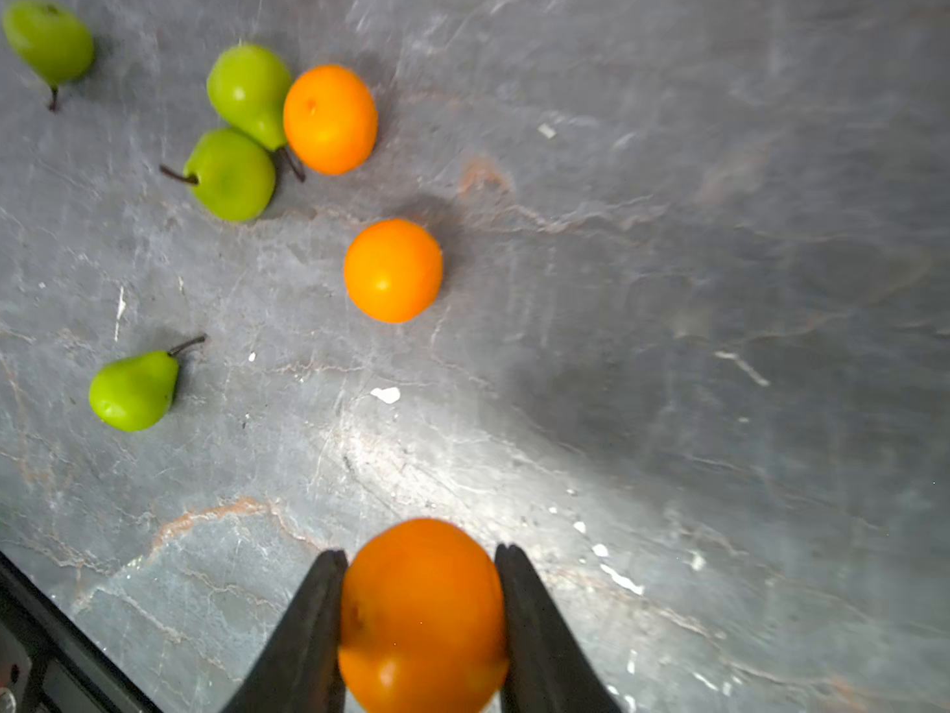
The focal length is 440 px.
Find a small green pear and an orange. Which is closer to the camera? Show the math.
Small green pear: pixel (131, 386), depth: about 18.1 cm
Orange: pixel (421, 652), depth: about 7.0 cm
Compare the depths: 7.0 < 18.1
Closer to the camera: orange
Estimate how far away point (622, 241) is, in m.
0.14
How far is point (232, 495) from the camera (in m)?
0.20
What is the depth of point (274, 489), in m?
0.19
